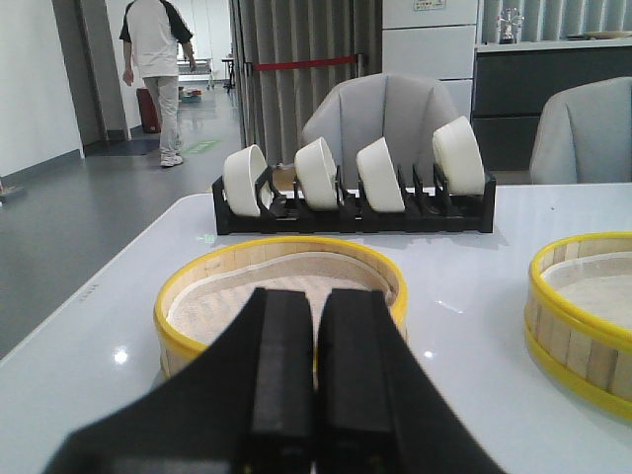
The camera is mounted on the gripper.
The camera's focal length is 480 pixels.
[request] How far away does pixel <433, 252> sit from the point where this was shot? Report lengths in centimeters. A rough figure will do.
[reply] 64 cm
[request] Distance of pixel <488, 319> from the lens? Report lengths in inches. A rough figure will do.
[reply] 19 in
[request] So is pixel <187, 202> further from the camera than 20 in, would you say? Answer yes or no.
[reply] Yes
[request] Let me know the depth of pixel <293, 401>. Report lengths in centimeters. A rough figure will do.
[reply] 8 cm
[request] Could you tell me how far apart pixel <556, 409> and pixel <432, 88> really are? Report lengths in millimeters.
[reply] 1276 mm
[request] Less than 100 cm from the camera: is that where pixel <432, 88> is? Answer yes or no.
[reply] No
